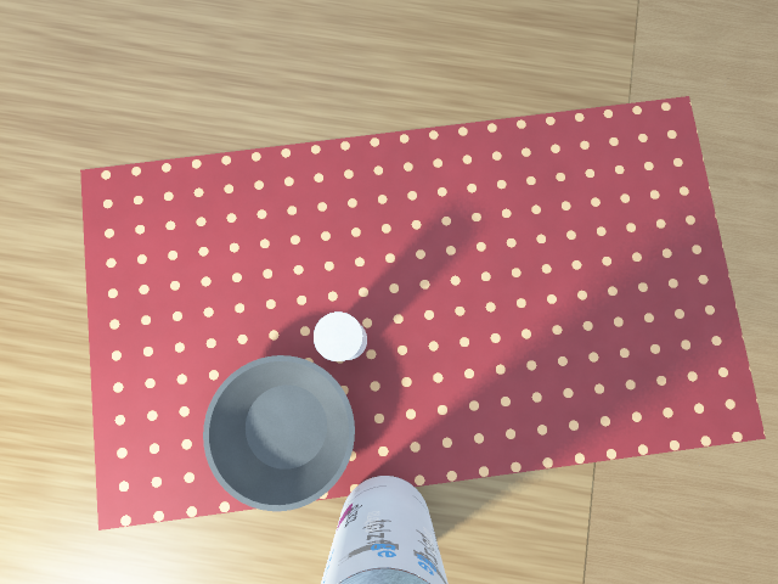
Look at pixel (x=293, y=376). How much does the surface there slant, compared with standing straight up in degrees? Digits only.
39

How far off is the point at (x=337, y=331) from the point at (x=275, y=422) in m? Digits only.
0.086

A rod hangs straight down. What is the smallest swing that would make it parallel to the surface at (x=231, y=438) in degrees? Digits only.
39

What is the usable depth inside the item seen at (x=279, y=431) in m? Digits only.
0.020

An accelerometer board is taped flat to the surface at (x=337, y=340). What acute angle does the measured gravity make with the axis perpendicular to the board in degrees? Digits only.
0

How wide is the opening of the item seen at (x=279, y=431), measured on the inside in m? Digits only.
0.079

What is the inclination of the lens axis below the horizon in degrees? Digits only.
83

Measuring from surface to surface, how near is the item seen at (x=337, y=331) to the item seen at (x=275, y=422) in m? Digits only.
0.008

